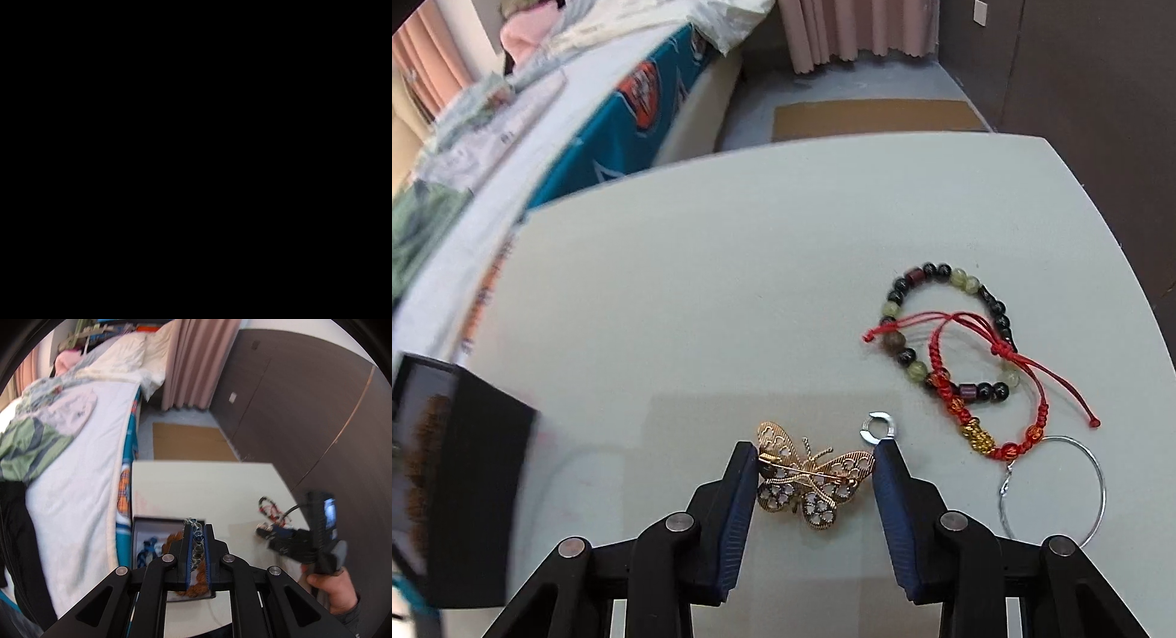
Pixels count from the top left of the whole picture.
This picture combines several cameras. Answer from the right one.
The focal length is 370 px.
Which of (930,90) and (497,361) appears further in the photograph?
(930,90)

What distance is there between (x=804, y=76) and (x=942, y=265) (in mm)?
1498

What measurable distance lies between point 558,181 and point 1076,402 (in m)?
0.48

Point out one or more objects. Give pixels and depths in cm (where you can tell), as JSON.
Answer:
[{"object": "small silver ring", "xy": [881, 427]}, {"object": "red cord bracelet", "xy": [982, 402]}, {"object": "gold butterfly brooch", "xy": [810, 480], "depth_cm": 12.0}, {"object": "dark bead bracelet", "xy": [952, 329]}, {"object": "white table", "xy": [699, 317], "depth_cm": 18.0}, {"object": "thin silver hoop", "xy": [1054, 492]}]

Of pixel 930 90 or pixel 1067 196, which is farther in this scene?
pixel 930 90

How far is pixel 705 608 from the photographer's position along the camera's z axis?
4.29 inches

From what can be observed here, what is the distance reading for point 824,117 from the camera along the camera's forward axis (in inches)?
43.13

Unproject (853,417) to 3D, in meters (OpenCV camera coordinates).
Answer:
(0.027, 0.039, 0.141)

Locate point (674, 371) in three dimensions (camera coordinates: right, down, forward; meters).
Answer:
(-0.052, 0.024, 0.167)

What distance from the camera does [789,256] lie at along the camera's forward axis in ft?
0.62

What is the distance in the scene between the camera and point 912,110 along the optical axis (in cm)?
106.5

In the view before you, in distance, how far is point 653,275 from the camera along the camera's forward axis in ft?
0.66

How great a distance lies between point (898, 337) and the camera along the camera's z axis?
0.494 feet

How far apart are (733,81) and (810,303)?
1.27 metres

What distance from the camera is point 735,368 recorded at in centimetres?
16.2

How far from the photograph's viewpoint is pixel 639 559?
0.06 meters

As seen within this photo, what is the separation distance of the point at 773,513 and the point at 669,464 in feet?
0.17

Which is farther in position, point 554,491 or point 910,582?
point 554,491
